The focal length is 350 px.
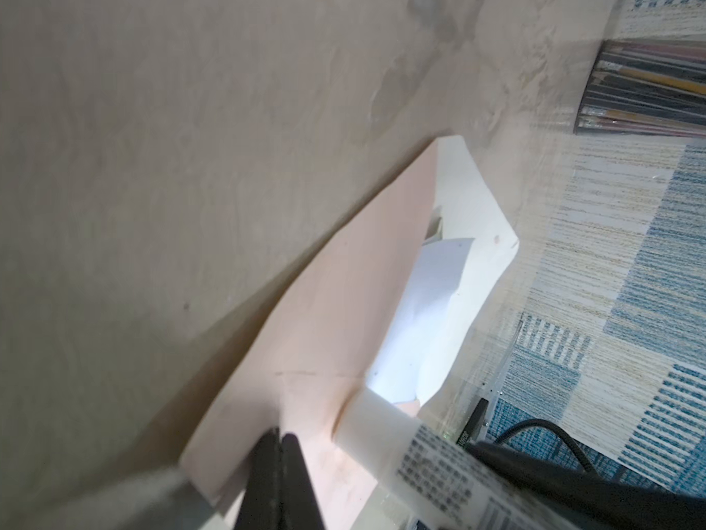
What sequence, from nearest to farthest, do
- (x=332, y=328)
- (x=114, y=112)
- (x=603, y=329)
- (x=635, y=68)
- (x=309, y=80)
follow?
1. (x=114, y=112)
2. (x=309, y=80)
3. (x=332, y=328)
4. (x=635, y=68)
5. (x=603, y=329)

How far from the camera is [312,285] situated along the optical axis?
0.087 meters

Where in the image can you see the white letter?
(430,289)

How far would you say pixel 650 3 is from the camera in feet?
1.674

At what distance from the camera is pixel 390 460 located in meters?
0.118

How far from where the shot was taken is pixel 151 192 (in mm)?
45

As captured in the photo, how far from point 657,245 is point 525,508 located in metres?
0.605

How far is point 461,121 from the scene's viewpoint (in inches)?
5.52

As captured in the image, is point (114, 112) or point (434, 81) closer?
point (114, 112)

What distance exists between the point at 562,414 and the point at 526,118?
2.185 ft

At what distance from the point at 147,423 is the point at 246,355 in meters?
0.023

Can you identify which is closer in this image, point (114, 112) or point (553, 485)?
point (114, 112)

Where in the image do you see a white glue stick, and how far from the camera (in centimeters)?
(420,452), 11.8 centimeters

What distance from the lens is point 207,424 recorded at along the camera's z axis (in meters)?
0.070

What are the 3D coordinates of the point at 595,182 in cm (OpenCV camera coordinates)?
(34.4, -11.5, 59.6)

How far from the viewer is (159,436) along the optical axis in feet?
0.198

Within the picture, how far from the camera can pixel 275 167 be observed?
0.065 metres

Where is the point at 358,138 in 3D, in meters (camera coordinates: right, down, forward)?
(0.001, -0.029, 0.086)
